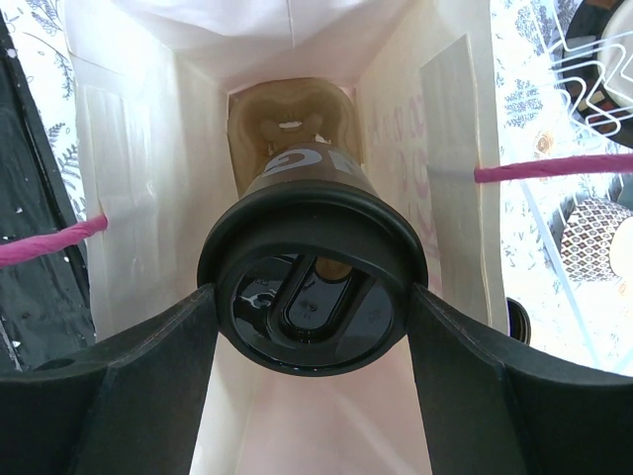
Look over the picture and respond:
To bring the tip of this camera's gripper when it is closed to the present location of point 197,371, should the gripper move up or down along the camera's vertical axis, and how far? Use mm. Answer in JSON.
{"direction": "down", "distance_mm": 20}

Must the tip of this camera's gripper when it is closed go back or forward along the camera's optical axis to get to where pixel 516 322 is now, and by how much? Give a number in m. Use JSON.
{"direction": "forward", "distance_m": 0.214}

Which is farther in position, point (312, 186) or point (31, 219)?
point (31, 219)

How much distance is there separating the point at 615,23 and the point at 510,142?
14.8 centimetres

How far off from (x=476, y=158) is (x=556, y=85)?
44.0 cm

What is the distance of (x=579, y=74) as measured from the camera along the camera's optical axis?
0.45 metres

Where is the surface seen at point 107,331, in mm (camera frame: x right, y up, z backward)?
(-76, -32, -140)

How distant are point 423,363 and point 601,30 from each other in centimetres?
48.2

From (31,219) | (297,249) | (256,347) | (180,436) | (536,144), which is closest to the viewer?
(180,436)

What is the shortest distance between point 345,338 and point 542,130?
1.519 feet

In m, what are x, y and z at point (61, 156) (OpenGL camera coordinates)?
(-0.206, 0.069, -0.311)

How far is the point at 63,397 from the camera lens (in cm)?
5.6

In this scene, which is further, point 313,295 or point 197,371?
point 313,295

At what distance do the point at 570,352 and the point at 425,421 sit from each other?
1.901 feet

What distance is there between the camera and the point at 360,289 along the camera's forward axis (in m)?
0.14

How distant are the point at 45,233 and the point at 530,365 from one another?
361mm

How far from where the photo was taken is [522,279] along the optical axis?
51.2 cm

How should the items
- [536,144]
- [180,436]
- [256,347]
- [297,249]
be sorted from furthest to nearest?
1. [536,144]
2. [256,347]
3. [297,249]
4. [180,436]

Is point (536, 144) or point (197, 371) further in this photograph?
point (536, 144)

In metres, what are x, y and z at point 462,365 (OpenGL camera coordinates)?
(0.034, -0.029, -0.090)

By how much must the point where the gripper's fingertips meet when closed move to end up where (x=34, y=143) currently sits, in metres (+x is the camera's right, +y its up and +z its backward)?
(-0.222, 0.096, -0.154)

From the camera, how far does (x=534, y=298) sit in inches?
20.69

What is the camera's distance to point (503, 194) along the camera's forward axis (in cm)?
47.5

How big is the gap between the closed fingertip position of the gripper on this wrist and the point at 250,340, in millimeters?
31

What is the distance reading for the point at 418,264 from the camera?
0.14 meters

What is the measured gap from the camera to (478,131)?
13.7 centimetres

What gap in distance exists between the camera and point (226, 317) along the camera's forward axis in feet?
0.46
